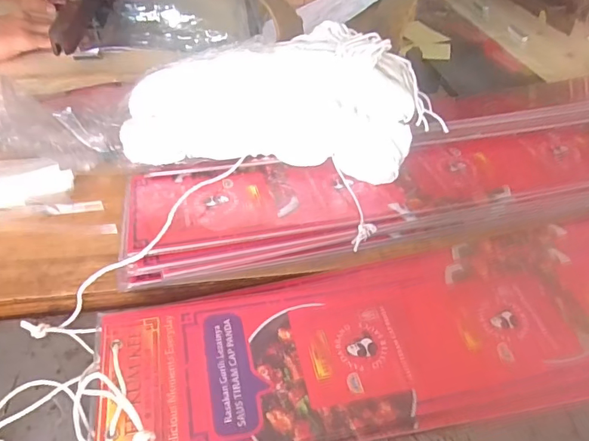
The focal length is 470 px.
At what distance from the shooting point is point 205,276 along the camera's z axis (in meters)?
0.334

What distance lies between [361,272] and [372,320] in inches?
1.77

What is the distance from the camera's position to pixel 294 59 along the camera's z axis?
390 mm

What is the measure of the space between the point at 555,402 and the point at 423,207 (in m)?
0.161

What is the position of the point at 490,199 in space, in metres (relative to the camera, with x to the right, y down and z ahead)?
(0.160, -0.017, 0.381)

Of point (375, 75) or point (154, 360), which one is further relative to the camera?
point (375, 75)

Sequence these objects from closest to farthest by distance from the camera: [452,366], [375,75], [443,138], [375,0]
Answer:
[452,366], [375,75], [443,138], [375,0]

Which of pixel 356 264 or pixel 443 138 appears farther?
pixel 443 138

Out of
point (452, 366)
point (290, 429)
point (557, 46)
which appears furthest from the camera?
point (557, 46)

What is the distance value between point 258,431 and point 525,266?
24.3 cm

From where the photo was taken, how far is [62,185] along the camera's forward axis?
0.416m

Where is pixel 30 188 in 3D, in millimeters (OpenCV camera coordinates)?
(-232, -28, 409)

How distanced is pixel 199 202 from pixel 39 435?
0.188m

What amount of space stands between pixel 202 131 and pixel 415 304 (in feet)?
0.751

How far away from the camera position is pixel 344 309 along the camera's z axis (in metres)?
0.335

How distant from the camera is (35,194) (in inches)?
16.11

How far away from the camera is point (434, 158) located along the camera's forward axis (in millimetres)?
428

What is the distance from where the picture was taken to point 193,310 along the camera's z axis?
32.7 cm

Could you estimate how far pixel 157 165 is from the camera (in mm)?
397

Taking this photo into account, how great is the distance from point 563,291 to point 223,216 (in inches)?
10.50

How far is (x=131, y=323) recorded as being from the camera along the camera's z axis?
0.315 m

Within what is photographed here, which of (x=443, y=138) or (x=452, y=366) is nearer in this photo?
(x=452, y=366)

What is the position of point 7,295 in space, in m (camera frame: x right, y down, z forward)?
(-0.212, 0.055, 0.344)
